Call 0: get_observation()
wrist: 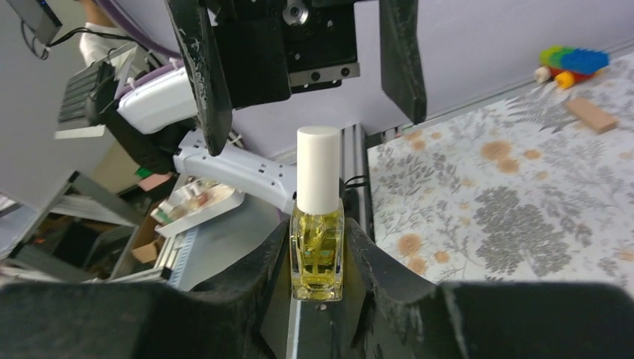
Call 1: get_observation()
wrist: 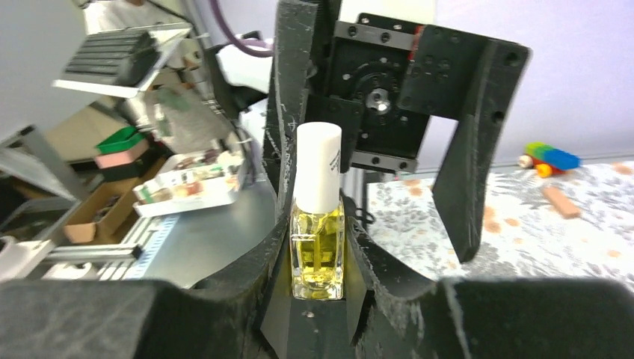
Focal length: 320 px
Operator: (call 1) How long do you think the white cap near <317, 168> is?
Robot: I'd put the white cap near <317, 168> at 3.3 centimeters.
